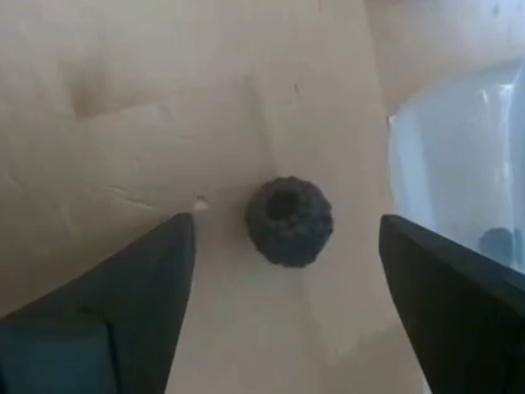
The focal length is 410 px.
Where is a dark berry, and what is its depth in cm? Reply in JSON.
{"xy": [289, 221], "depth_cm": 11.0}
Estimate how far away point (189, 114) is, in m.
0.106
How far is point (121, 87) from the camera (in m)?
0.098
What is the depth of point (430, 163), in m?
0.150
